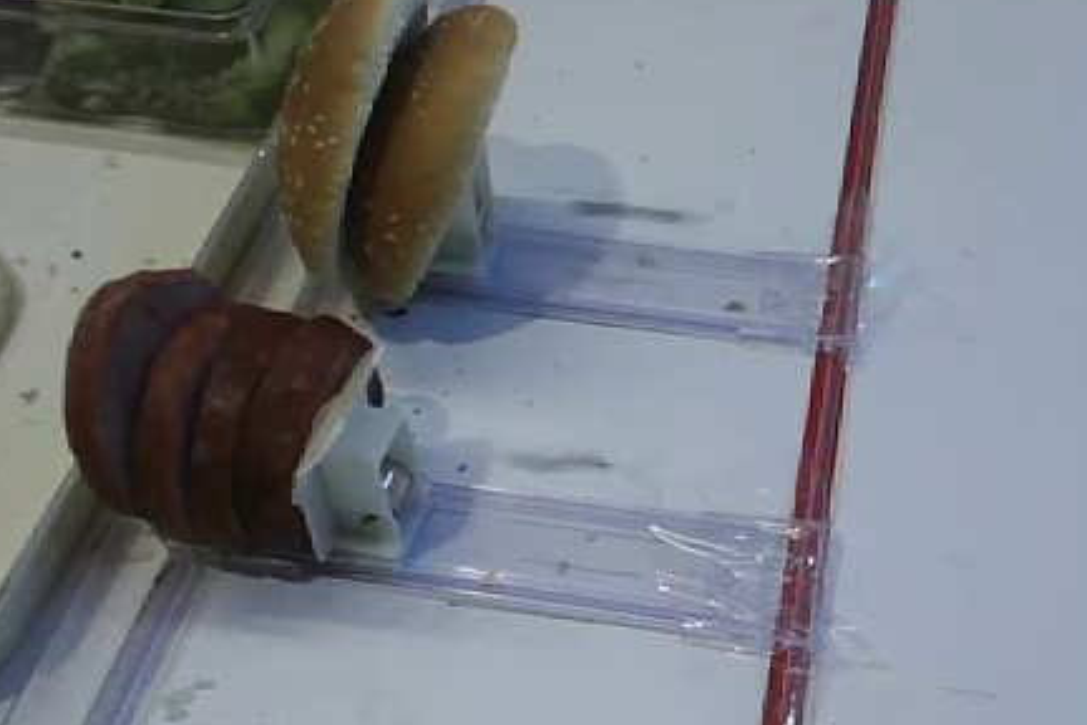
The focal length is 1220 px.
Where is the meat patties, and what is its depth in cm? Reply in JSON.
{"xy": [210, 416], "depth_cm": 29.2}
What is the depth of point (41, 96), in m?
0.442
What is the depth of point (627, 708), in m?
0.312
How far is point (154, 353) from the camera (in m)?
0.292
